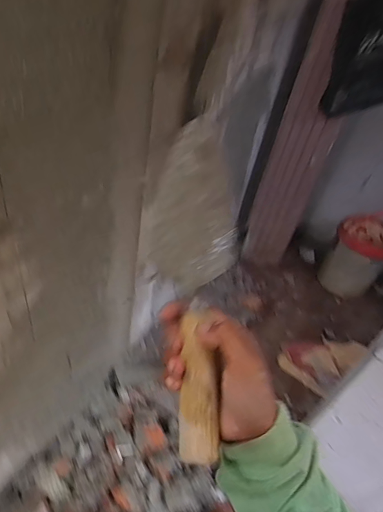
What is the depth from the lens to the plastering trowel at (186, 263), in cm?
37.4
